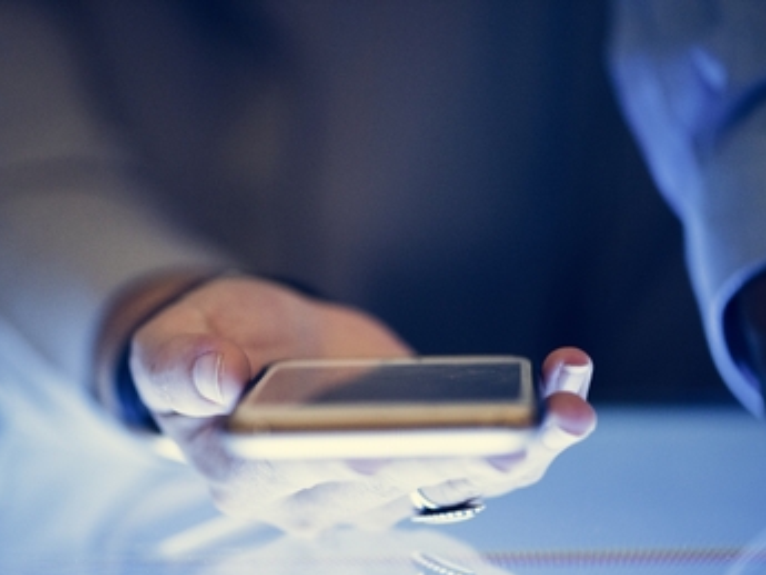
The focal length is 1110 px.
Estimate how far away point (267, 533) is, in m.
0.301
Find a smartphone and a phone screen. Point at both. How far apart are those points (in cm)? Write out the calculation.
Smartphone: at (387, 409), depth ≈ 25.1 cm
Phone screen: at (391, 385), depth ≈ 26.8 cm
Offset across the image ≈ 0.5 cm
Depth offset = 26.8 - 25.1 = 1.7 cm
Distance = √(offset across the image² + depth offset²) = √(0.5² + 1.7²) = 1.8 cm
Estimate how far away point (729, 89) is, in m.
0.369
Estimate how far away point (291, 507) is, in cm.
30.1
